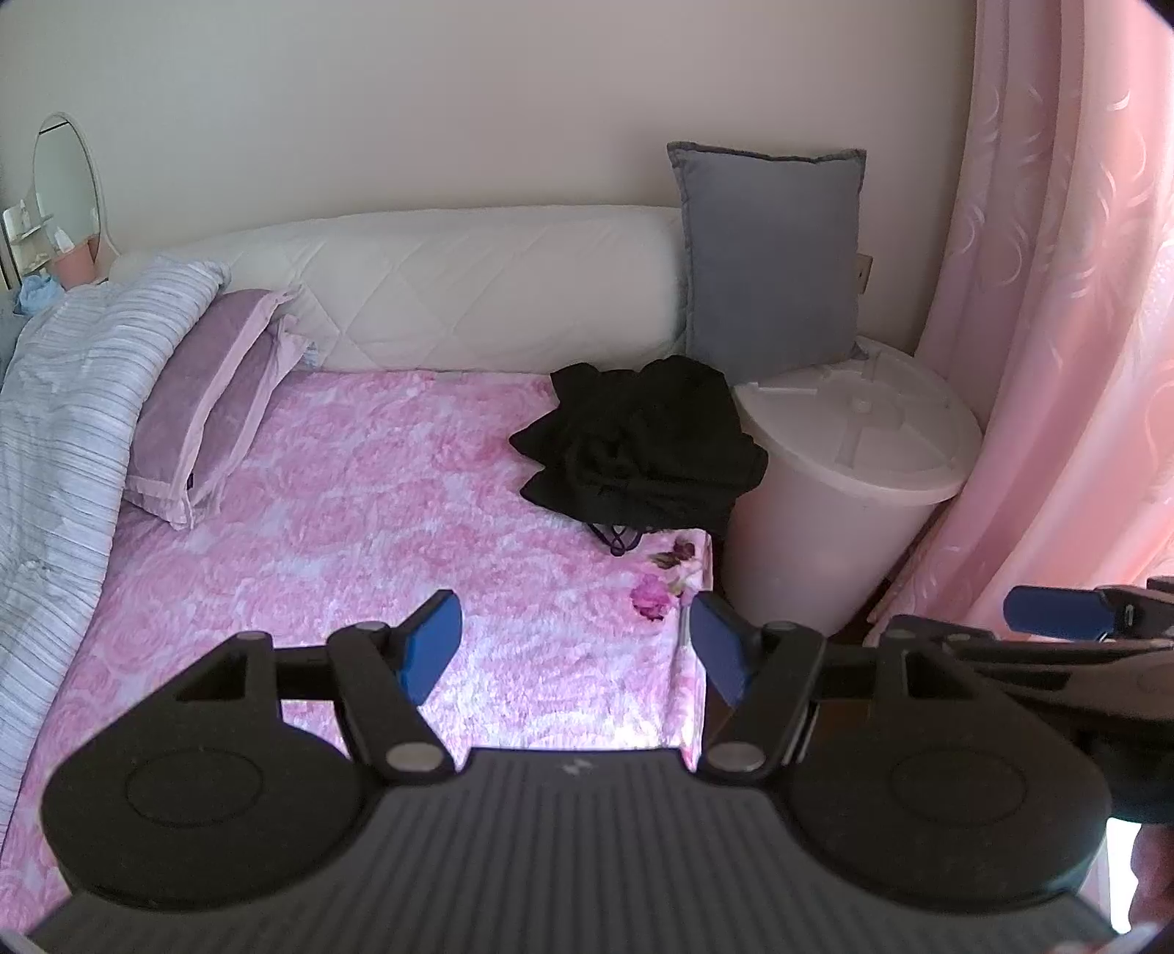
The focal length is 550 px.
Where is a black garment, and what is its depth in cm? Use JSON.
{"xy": [650, 448], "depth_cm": 72.1}
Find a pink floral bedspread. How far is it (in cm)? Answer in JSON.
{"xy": [373, 494], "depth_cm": 79.0}
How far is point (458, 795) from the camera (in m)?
0.05
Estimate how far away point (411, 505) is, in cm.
77.0
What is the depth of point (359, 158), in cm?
95.7
